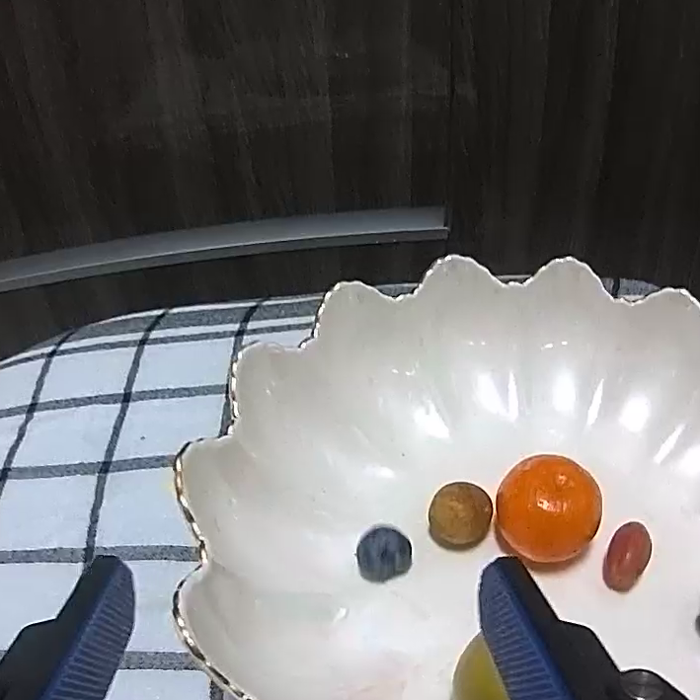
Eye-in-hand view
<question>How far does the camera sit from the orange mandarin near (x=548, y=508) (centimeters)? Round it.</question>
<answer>22</answer>
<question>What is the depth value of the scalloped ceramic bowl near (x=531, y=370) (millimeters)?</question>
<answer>297</answer>
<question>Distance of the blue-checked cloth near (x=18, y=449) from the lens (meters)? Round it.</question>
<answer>0.31</answer>
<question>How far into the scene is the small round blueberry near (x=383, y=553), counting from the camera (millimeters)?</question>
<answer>233</answer>
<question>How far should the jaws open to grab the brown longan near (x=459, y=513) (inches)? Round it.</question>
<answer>1</answer>
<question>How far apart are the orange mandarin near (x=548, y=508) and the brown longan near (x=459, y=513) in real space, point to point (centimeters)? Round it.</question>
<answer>4</answer>
